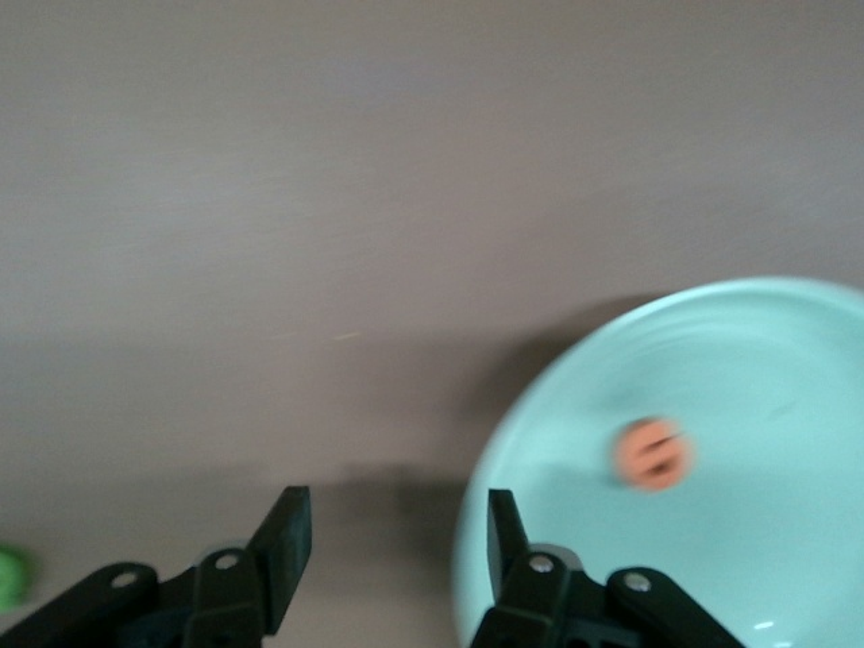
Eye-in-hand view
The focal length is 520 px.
To point right at the blue plate near (751,361), the image-frame shift for the gripper is up.
The side of the gripper that the blue plate near (751,361) is on is the right.
The approach depth from the fingertips to the blue plate near (751,361) is about 35 mm.
